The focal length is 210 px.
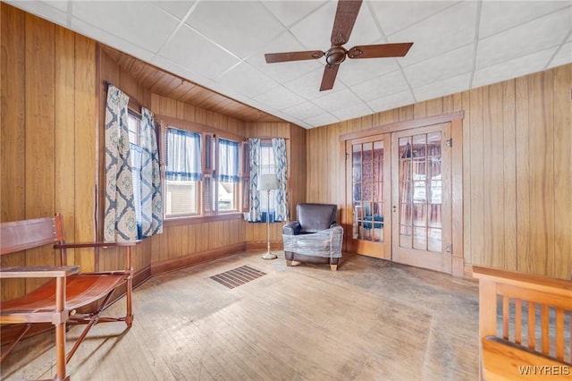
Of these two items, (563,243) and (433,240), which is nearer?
(563,243)

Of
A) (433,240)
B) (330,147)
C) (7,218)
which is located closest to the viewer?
(7,218)

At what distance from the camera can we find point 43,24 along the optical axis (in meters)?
1.86

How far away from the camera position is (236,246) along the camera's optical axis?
165 inches

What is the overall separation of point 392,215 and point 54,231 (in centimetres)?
426

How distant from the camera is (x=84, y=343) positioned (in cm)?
170

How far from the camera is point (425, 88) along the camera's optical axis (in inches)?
115

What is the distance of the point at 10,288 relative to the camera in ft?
5.52

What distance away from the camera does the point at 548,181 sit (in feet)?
8.15

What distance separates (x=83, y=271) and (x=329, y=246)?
2900 mm

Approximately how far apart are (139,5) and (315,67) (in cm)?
165

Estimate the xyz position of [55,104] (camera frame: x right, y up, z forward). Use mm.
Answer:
(-2090, 783, 1928)

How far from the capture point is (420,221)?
3.40 m

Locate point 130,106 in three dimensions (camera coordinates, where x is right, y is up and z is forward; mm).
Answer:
(-1963, 1052, 2672)

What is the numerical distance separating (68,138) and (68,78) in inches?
22.1

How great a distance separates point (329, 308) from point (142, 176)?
9.25 ft

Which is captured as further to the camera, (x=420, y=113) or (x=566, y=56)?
(x=420, y=113)

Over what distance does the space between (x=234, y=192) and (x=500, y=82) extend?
14.3 ft

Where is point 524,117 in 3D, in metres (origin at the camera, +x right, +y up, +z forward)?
(2.94, 0.90, 2.62)

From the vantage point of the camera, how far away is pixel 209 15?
1714 mm

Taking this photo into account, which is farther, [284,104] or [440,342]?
[284,104]

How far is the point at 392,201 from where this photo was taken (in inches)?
145

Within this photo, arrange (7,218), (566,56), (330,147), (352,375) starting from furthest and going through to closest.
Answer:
1. (330,147)
2. (566,56)
3. (7,218)
4. (352,375)
